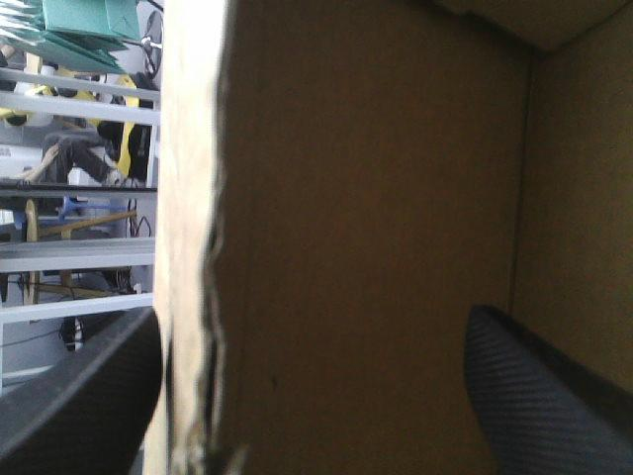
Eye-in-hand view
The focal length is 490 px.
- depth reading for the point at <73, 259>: 2.0 m
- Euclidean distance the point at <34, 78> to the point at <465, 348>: 3.2 m
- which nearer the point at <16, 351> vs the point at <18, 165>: the point at <16, 351>
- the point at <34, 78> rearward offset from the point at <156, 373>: 2.6 m
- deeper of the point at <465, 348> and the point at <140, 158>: the point at <140, 158>
